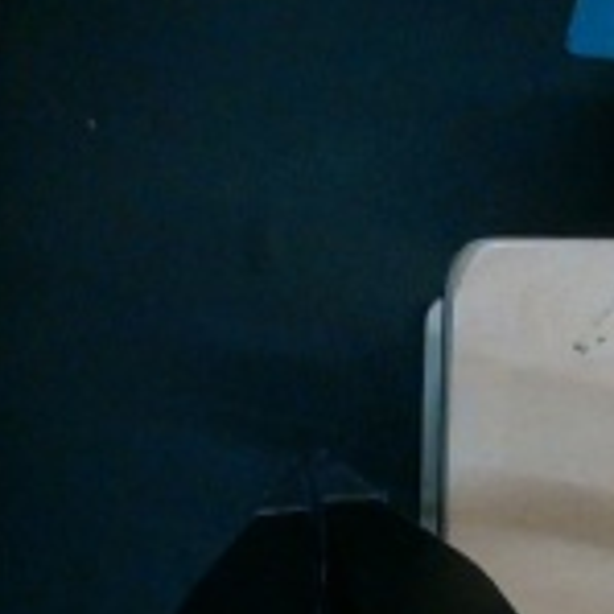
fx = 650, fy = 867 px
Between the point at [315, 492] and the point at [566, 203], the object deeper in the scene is the point at [566, 203].
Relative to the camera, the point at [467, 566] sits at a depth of 8.9 cm.
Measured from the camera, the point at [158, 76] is 24.1 cm away.
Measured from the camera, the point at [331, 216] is 22.9 cm away.
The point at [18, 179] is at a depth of 24.6 cm.
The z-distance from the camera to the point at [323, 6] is 23.4 cm.
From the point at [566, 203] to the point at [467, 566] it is 15.3 cm.
